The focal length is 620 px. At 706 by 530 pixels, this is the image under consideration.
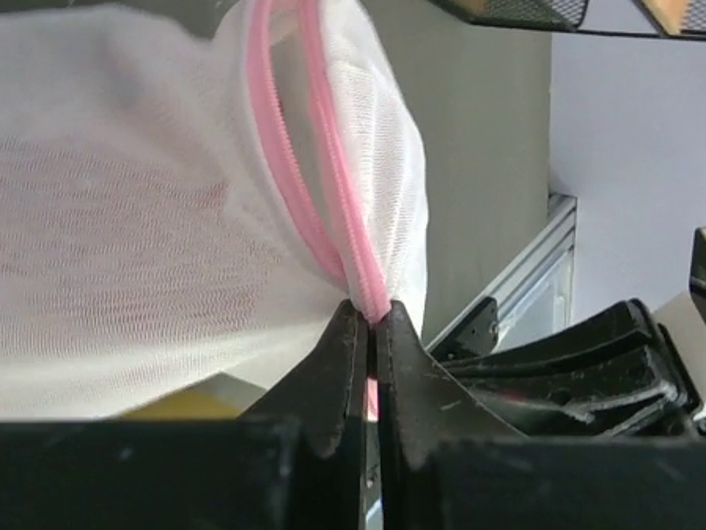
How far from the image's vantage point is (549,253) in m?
0.778

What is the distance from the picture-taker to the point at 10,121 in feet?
0.683

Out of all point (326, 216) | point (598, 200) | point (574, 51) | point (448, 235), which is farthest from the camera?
point (598, 200)

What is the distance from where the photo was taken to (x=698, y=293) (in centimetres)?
26.8

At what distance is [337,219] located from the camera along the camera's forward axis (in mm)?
136

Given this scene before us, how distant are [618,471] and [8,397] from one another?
0.187 meters

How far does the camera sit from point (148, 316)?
0.546 ft

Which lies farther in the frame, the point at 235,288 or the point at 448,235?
the point at 448,235

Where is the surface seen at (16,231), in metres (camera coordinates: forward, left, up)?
(0.185, 0.101, 0.010)

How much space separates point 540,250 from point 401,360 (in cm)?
68.8

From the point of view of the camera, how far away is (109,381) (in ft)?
0.561

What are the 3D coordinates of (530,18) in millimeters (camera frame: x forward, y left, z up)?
(440, -131, 182)

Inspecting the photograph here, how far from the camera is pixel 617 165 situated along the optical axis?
0.716m

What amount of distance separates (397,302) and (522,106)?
1.736ft

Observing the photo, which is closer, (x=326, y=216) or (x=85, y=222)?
(x=326, y=216)

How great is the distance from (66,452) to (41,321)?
157 mm

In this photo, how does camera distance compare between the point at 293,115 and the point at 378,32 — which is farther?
the point at 378,32

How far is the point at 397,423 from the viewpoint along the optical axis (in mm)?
76

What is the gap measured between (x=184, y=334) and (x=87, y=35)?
0.476 ft

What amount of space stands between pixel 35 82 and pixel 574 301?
797 mm

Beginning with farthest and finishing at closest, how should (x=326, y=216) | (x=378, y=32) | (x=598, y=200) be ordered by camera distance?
(x=598, y=200), (x=378, y=32), (x=326, y=216)

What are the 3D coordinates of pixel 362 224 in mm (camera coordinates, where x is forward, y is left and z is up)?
(135, -2, 9)

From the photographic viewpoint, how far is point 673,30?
0.395m
